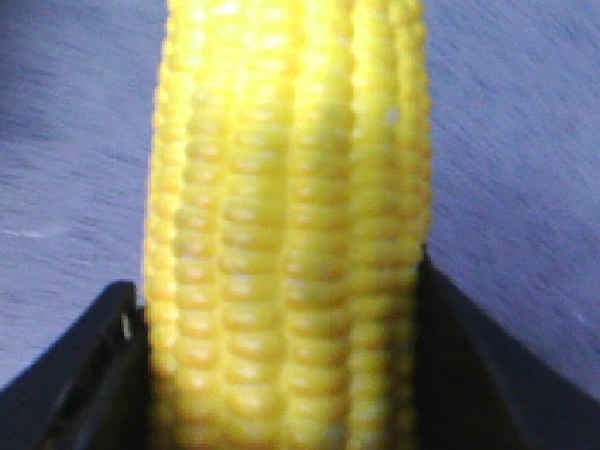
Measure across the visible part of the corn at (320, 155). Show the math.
Real size ≈ 4.2 cm
Endpoints: (153, 155), (428, 155)
Size in the image = 428 - 153 = 275 px
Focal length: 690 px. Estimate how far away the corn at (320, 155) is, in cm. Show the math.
Distance = focal length · real size / size in the image = 690 · 4.2 / 275 = 10.5 cm
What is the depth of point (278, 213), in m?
0.10
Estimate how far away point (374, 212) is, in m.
0.10
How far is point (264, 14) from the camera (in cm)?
10.1
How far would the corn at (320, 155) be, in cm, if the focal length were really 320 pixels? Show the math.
Distance = focal length · real size / size in the image = 320 · 4.2 / 275 = 4.9 cm
